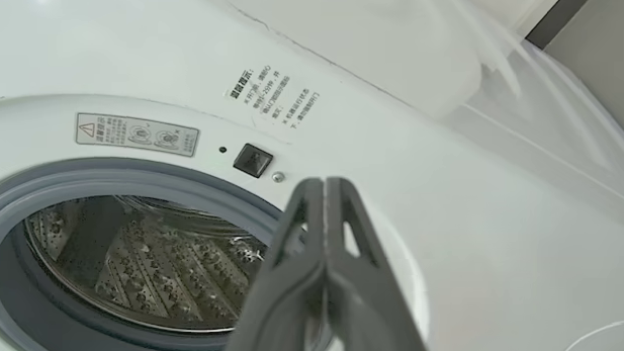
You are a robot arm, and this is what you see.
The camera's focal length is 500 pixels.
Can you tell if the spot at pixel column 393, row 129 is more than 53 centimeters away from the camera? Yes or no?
no
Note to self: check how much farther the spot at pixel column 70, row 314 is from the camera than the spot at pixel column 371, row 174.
Around 23.3 centimeters, I think.
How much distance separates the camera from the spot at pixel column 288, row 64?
It's 28.6 centimeters away.
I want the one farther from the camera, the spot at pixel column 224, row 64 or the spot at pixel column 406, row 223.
The spot at pixel column 406, row 223 is farther.
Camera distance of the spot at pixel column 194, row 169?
36.0 centimeters.
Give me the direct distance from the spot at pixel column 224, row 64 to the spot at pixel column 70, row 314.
Around 42.2 centimeters, point to point.
